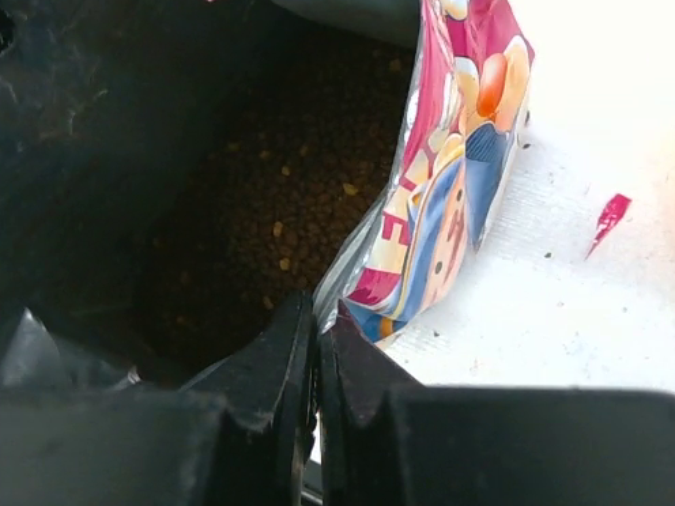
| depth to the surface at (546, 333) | 0.403 metres. |
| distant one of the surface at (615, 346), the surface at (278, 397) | The surface at (615, 346). |
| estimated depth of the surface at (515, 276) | 0.409 metres. |
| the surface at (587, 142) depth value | 0.397 metres. |
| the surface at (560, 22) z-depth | 0.402 metres. |
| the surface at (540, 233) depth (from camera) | 0.405 metres. |
